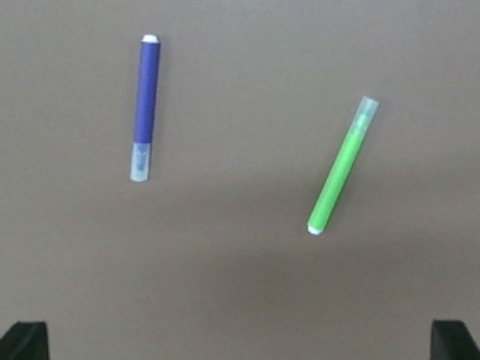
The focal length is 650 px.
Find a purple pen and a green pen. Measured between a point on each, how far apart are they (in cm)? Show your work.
Purple pen: pixel (149, 47), depth ≈ 57.7 cm
Green pen: pixel (345, 160), depth ≈ 57.6 cm
Gap across the image ≈ 20.2 cm
Depth gap = 57.7 − 57.6 = 0.1 cm
Straight-line distance = √(gap across the image² + depth gap²) = √(20.2² + 0.1²) = 20.2 cm
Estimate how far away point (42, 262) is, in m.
0.610
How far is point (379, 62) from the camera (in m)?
0.574
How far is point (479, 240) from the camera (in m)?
0.584
